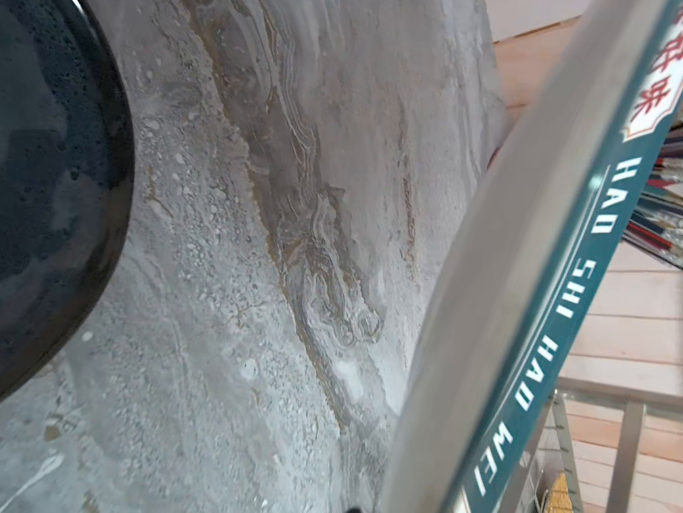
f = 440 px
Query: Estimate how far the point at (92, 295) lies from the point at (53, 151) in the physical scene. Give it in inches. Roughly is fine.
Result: 2 in
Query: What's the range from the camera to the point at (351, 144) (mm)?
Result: 283 mm
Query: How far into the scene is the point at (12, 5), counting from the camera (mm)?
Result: 148 mm
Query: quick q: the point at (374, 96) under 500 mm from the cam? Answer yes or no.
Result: Yes
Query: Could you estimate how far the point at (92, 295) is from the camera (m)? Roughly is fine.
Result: 0.16 m
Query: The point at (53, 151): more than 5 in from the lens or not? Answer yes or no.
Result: Yes
